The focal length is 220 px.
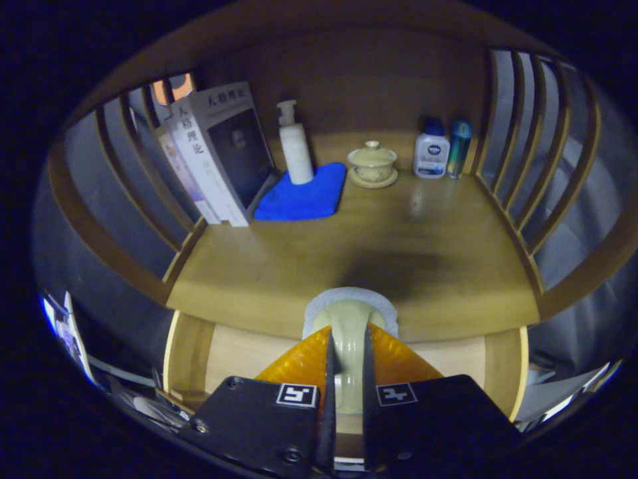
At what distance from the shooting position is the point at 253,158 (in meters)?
0.351

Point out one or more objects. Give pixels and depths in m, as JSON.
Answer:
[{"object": "teal can", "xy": [459, 146], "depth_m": 0.298}, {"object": "wooden countertop", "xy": [386, 252], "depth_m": 0.267}, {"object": "countertop stand leaning books", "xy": [219, 153], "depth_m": 0.262}, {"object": "white pump bottle", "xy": [294, 143], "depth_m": 0.337}, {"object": "blue cap", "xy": [432, 128], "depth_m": 0.278}, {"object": "open drawer", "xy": [239, 352], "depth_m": 0.316}]

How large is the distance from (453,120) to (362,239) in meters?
0.299

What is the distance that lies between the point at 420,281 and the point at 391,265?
43mm

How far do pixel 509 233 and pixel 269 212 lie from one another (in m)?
0.381

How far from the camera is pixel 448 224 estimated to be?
278 mm

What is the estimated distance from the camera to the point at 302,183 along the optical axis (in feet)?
1.292

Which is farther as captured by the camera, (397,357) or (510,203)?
(510,203)

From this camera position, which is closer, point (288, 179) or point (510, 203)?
point (510, 203)

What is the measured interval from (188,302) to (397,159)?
45.9 centimetres

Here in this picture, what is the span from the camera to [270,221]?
1.158 ft

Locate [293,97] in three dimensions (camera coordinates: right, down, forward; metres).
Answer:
(-0.057, -0.284, 0.302)

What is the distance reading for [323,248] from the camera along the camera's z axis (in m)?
0.292

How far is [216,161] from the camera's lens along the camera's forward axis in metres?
0.261

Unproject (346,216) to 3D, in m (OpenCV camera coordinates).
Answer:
(0.041, -0.040, 0.328)

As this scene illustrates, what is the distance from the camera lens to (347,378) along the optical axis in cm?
9.6

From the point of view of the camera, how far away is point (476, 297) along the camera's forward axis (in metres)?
0.193

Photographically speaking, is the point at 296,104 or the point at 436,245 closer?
the point at 436,245
